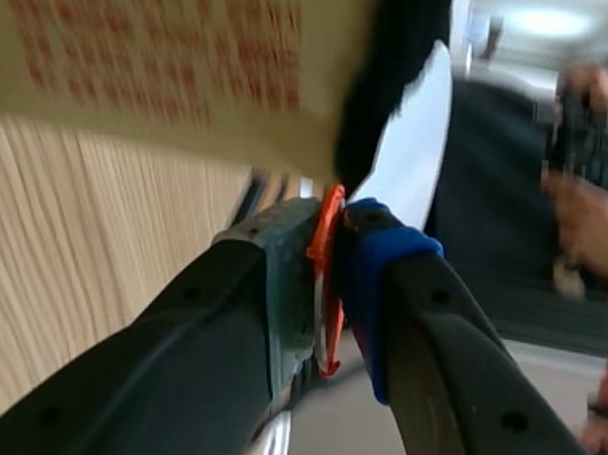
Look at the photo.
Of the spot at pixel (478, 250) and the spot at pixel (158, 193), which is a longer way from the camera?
spot at pixel (478, 250)

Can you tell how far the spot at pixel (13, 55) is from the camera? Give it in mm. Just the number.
161

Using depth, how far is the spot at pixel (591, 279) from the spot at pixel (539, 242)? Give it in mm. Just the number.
109

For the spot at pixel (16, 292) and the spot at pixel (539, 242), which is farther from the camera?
spot at pixel (539, 242)

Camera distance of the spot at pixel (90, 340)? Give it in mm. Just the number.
269

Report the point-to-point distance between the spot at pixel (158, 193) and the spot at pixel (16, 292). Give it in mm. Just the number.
95

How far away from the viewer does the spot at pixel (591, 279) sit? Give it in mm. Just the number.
776

